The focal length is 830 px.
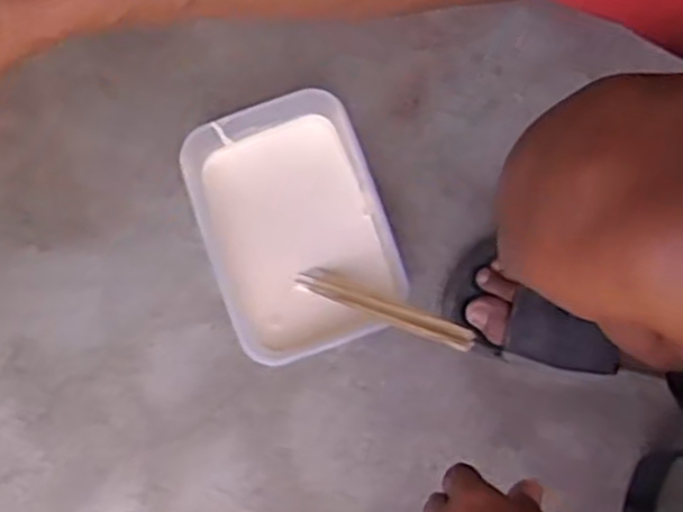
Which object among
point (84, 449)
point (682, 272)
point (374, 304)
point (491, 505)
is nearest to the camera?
point (682, 272)

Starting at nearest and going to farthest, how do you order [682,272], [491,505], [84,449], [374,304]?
[682,272]
[491,505]
[374,304]
[84,449]

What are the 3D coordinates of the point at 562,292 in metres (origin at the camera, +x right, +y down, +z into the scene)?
(0.079, 0.013, 0.301)

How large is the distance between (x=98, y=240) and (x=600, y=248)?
52.2cm

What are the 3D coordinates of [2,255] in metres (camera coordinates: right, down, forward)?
(-0.294, 0.000, 0.704)

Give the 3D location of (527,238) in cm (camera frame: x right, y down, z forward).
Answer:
(6.7, -0.6, 30.3)

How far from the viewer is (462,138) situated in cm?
73.0

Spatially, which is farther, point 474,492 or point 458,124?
point 458,124

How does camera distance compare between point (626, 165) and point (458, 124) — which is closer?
point (626, 165)

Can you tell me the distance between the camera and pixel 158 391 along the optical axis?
695 mm

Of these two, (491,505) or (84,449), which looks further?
(84,449)

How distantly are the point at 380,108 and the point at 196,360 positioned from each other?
272mm

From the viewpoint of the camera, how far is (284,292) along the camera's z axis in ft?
2.228

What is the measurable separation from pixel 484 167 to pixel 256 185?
20.0cm

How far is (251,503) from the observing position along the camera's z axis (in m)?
0.690

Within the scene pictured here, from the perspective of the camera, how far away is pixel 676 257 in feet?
0.909

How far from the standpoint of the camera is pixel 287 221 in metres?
0.688

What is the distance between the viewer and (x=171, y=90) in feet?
2.394

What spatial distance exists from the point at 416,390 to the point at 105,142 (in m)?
0.348

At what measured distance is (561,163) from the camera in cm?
29.6

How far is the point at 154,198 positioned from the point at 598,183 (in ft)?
1.639

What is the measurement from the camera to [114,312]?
0.702 meters

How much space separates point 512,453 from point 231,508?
238 mm
